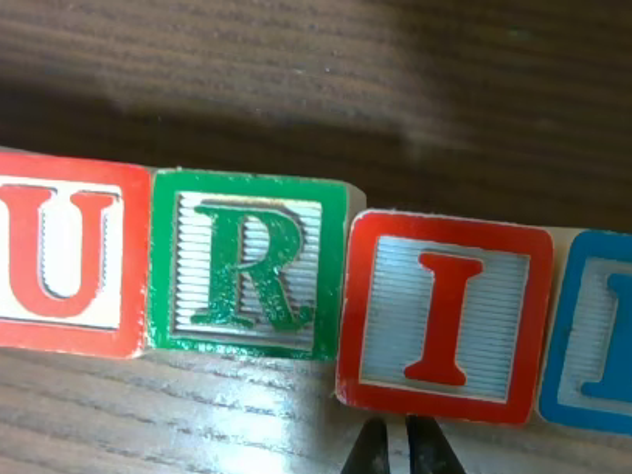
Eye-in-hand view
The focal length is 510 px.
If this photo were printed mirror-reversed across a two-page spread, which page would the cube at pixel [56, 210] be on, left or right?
Right.
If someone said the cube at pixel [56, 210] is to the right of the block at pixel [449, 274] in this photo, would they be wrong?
Yes.
